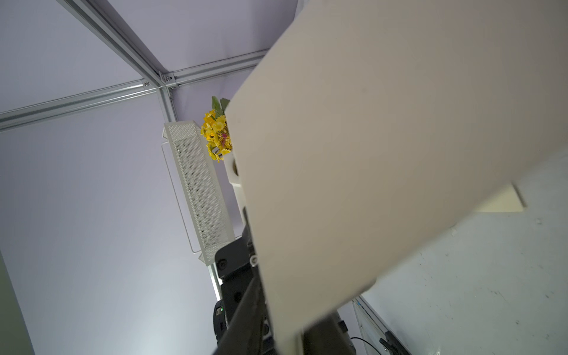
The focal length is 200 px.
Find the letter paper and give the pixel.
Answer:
(384, 154)

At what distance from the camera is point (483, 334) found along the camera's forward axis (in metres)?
0.219

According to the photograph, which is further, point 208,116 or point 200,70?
point 200,70

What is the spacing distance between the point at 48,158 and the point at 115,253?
1.037 feet

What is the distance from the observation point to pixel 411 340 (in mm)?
372

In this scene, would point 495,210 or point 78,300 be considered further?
point 78,300

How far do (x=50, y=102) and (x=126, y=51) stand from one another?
334 millimetres

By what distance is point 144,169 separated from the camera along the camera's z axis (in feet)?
1.961

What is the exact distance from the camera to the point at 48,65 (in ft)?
1.411

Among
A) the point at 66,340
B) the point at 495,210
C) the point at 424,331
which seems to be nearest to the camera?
the point at 495,210

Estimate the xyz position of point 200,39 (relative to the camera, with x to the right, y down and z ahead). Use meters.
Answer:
(-0.202, -0.313, 0.500)

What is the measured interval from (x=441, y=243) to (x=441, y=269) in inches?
1.50

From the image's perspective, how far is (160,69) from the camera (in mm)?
566

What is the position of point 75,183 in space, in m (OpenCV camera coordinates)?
(-0.597, 0.029, 0.577)

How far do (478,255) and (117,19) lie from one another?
0.651 m

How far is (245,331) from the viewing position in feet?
0.216

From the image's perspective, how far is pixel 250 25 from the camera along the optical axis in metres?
0.506

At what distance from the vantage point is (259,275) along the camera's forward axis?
0.301 ft
